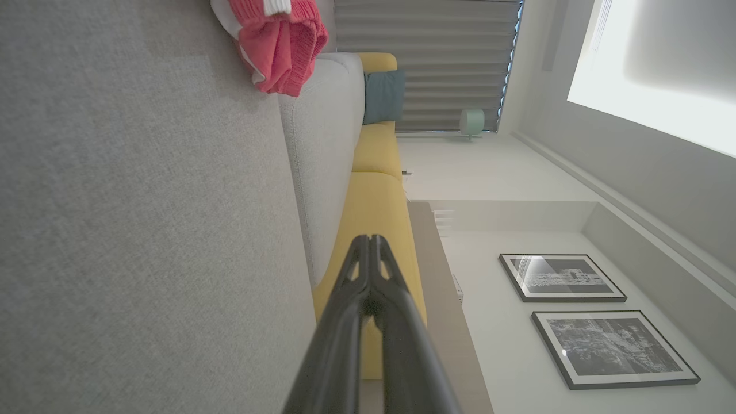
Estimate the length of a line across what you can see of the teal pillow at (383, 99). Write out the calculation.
Actual span ~ 42.7 cm
Edge pixels: (383, 120), (384, 72)
Span in the image = sqrt((384 - 383)**2 + (120 - 72)**2) = 48 px
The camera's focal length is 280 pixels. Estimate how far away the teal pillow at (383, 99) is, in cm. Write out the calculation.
Depth = focal length * actual span / span in the image = 280 * 42.7 / 48 = 249.1 cm
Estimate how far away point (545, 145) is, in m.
3.144
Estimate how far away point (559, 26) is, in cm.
290.7
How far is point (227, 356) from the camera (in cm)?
23.3
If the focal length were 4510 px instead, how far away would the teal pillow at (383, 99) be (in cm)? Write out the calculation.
Depth = focal length * actual span / span in the image = 4510 * 42.7 / 48 = 4012.0 cm
